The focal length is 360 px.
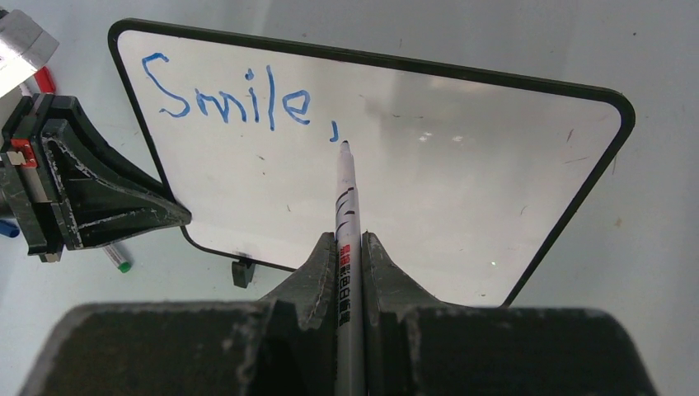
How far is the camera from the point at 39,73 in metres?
0.404

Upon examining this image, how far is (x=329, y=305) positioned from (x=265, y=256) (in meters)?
0.265

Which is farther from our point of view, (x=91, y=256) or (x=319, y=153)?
(x=91, y=256)

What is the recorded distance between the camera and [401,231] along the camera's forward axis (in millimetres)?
264

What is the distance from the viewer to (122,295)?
1.205 feet

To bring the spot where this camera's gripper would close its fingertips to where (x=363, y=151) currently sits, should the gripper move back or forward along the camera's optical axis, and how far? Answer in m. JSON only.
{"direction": "forward", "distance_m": 0.076}

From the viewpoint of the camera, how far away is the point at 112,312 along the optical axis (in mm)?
34

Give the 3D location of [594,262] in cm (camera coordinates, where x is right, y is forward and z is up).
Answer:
(22.6, 32.8, -5.9)

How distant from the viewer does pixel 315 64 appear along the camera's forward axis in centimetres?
19.3

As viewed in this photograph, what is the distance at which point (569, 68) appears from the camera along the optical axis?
353mm

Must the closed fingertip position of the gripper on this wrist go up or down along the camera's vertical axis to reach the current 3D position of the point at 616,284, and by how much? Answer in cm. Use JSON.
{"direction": "down", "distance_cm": 6.1}

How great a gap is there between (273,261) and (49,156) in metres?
0.180

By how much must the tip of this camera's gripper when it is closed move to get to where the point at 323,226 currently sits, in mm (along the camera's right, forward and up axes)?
(-22, 131, -4)

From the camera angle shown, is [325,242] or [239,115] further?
[239,115]

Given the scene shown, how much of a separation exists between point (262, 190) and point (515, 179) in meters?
0.175

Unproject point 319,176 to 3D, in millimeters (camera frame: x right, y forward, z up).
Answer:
(-23, 246, 16)

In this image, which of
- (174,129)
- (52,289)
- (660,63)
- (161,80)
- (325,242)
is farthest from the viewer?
(52,289)

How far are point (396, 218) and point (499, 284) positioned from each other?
3.96 inches

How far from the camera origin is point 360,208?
25.8 cm

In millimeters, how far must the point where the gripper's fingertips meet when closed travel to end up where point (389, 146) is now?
88

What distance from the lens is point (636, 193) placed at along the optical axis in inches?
13.09

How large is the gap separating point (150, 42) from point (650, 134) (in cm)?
42.7

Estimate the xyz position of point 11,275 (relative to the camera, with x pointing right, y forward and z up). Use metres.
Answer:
(-0.371, 0.382, -0.082)

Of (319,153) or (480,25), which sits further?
(480,25)

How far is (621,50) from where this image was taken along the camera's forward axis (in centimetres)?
35.0

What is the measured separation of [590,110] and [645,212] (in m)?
0.222

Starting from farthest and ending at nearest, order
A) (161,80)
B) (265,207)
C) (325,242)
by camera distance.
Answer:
(265,207)
(161,80)
(325,242)
